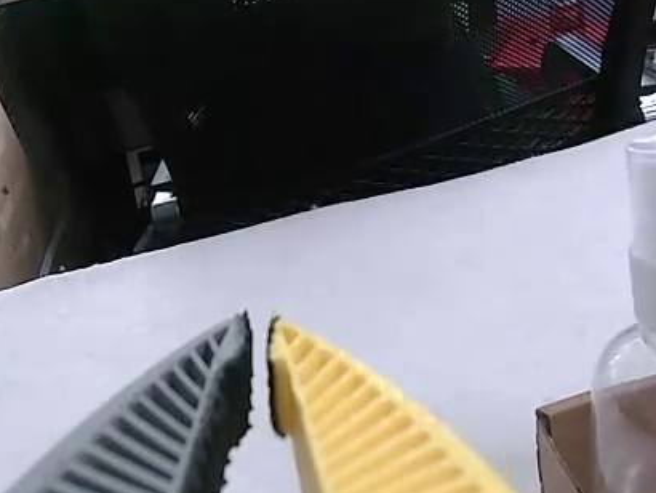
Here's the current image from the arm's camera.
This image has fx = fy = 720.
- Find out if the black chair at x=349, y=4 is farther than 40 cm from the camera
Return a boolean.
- true
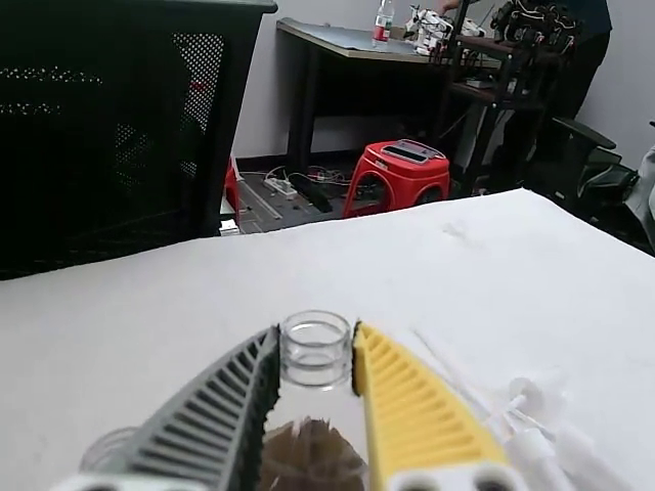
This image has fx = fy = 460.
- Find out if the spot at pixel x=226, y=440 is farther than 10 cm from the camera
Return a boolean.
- false
